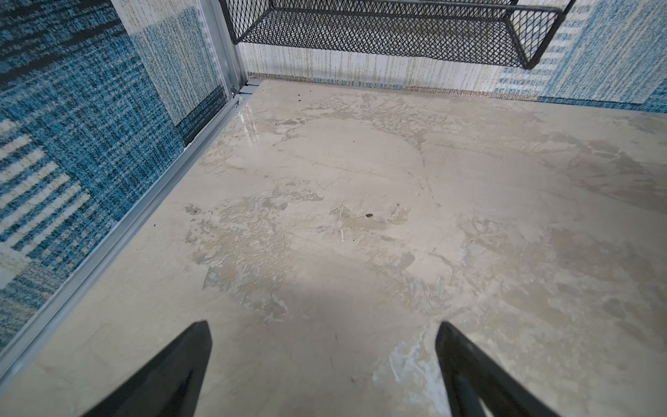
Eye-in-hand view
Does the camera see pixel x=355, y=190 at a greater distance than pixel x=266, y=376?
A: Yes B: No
A
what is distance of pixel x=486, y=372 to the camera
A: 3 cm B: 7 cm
B
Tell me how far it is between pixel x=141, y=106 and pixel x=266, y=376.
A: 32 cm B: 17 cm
A
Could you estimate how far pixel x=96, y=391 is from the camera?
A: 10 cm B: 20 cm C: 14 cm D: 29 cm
C
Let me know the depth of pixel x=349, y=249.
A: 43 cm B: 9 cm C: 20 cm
C
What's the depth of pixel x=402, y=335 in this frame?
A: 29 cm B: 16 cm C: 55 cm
B
